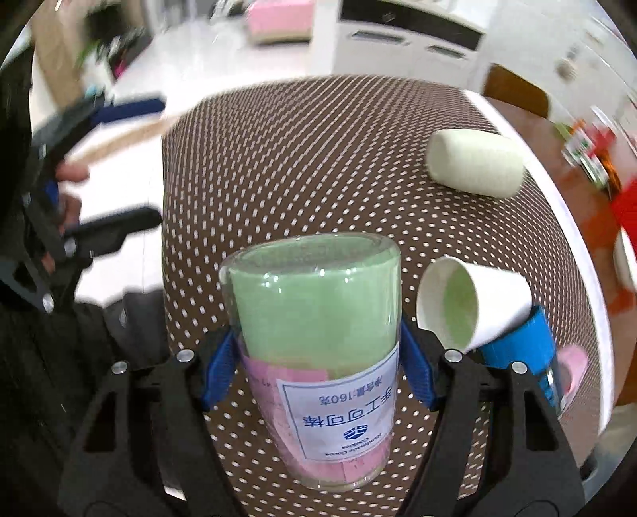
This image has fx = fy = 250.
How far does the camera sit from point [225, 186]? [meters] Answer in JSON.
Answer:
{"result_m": 0.232}
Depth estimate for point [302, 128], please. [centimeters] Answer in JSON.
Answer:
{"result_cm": 27.5}
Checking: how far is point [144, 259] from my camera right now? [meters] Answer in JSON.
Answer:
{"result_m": 0.939}
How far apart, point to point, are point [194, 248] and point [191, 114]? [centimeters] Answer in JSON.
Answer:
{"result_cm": 21.8}
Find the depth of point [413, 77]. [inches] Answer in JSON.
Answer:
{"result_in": 41.1}
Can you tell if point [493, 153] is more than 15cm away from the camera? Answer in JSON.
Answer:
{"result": true}
